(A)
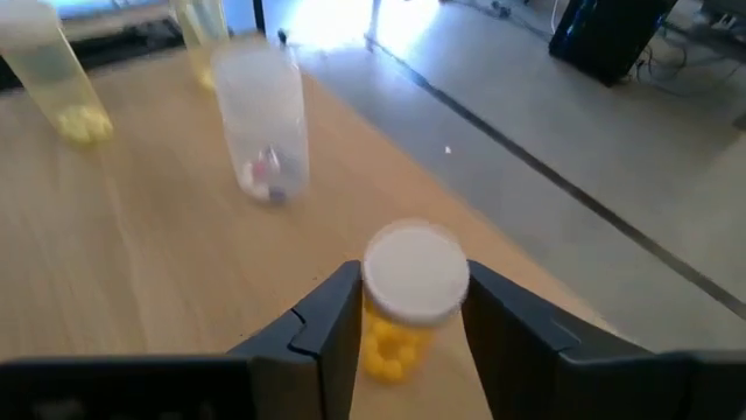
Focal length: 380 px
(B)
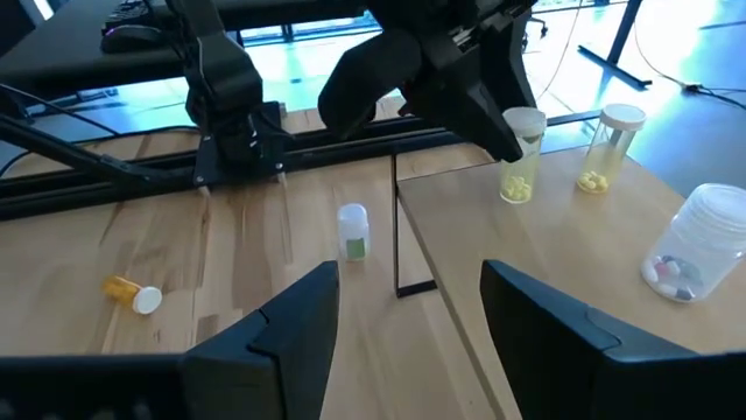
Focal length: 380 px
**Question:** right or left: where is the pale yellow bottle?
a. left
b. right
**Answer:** b

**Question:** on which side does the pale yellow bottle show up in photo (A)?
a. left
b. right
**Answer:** a

